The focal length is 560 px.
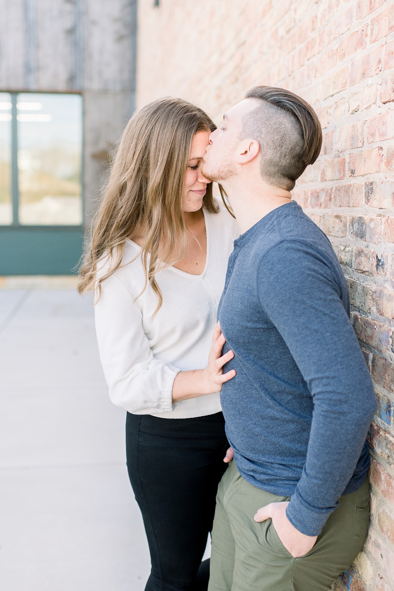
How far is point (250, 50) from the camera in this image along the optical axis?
2957 mm

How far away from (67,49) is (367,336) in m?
9.58

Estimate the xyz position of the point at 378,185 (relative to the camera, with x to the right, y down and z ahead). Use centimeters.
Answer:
(45, -28, 140)

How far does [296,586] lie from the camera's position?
1341mm

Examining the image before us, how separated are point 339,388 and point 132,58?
981 cm

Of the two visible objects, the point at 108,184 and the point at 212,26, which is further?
the point at 212,26

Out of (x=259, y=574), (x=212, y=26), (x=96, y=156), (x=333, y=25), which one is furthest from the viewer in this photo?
(x=96, y=156)

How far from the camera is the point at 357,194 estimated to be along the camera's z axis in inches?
61.1

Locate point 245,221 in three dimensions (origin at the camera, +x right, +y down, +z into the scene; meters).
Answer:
(0.12, -0.19, 1.42)

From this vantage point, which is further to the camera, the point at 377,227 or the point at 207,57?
the point at 207,57

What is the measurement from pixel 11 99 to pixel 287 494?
982cm

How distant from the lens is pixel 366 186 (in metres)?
1.49

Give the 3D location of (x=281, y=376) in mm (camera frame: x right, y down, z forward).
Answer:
(196, 188, 1298)

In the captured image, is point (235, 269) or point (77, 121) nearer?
point (235, 269)

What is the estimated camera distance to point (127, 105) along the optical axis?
9.88 m

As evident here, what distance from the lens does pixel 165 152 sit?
1.69m

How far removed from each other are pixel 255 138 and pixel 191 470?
1012 millimetres

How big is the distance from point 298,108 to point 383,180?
273 millimetres

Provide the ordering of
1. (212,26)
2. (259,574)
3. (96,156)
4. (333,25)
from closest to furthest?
(259,574), (333,25), (212,26), (96,156)

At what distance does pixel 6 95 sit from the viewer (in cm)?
970

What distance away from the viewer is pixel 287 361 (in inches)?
50.1

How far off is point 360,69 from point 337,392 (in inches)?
36.4

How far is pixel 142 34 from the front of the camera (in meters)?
8.71
